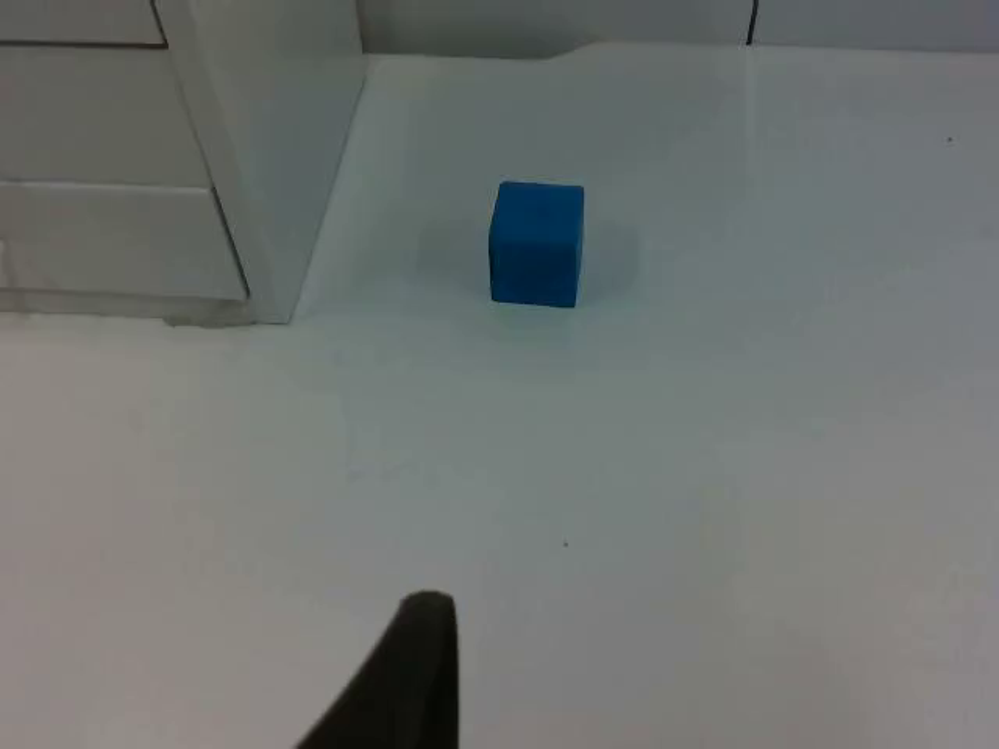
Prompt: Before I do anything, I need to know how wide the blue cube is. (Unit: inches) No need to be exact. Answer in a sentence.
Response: Side to side, the width of the blue cube is about 2 in.

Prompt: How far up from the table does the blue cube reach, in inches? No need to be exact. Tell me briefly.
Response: The blue cube rises 2 in from the table.

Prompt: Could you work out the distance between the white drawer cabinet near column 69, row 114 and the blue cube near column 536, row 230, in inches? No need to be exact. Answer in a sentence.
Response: The segment joining the white drawer cabinet near column 69, row 114 and the blue cube near column 536, row 230 has a length of 9 in.

